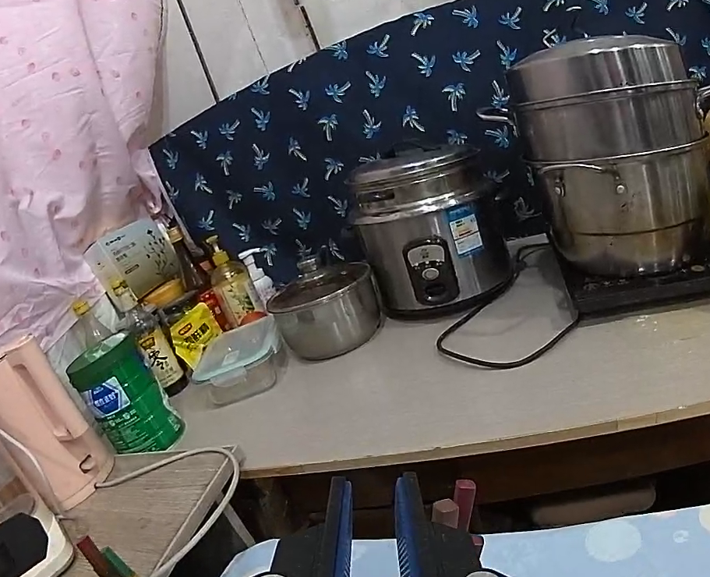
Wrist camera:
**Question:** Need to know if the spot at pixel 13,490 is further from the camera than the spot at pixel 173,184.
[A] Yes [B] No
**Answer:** [B] No

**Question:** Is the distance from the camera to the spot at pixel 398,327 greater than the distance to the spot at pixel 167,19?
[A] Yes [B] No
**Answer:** [B] No

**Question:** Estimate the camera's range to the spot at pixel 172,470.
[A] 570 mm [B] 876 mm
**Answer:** [A] 570 mm

